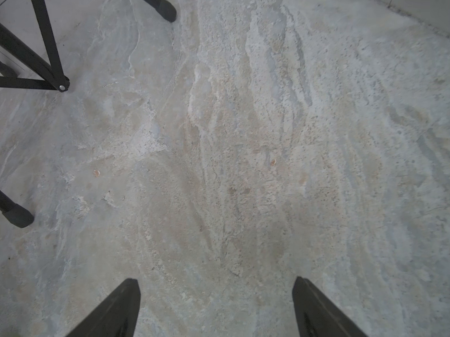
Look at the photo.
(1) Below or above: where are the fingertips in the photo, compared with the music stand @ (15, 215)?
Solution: Below
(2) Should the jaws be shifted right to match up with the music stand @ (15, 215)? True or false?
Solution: False
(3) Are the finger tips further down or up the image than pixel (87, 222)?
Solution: Down
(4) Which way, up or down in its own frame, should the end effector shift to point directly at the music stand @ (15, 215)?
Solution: Down
